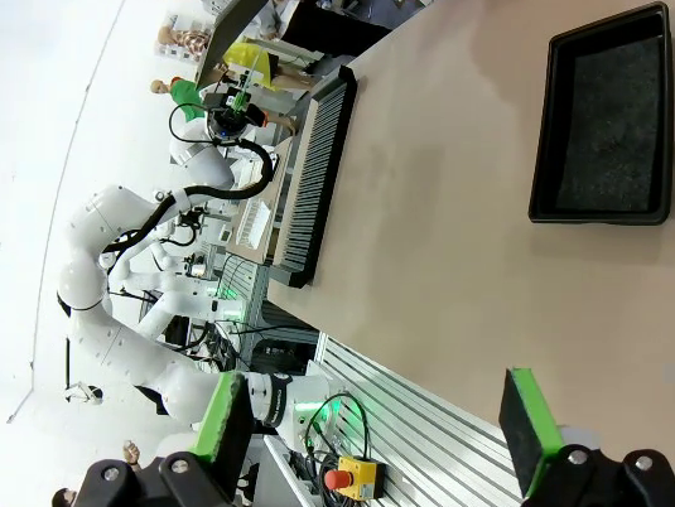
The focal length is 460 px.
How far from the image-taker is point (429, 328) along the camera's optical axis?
0.537 m

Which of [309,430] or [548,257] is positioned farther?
[309,430]

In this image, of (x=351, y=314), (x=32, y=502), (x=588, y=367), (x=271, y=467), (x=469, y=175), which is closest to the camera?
(x=588, y=367)

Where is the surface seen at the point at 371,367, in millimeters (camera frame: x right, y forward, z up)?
(70, 928, -239)

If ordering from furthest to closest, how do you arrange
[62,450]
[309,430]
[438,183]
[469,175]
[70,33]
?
1. [70,33]
2. [62,450]
3. [309,430]
4. [438,183]
5. [469,175]

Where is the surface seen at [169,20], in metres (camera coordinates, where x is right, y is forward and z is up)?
(-2.035, 4.676, 2.761)

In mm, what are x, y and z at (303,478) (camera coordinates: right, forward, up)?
(-94, 1085, -587)

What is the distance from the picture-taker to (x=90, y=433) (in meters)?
4.342

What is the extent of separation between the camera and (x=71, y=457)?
376.3 cm

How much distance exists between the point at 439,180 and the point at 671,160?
0.339 meters

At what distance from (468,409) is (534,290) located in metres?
0.144

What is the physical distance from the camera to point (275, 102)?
5.013 m

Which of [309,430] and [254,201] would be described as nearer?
[309,430]

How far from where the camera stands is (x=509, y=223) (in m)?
0.445

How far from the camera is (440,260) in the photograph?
544 mm

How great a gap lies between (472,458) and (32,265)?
5427 millimetres

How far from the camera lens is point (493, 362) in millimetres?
425

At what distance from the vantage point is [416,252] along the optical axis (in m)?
0.599

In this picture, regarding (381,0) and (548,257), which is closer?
(548,257)

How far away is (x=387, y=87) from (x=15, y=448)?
4799 mm

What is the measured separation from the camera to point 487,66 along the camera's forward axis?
52.5 cm

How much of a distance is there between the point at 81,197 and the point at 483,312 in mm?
5268

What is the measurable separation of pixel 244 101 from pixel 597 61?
69.9 cm
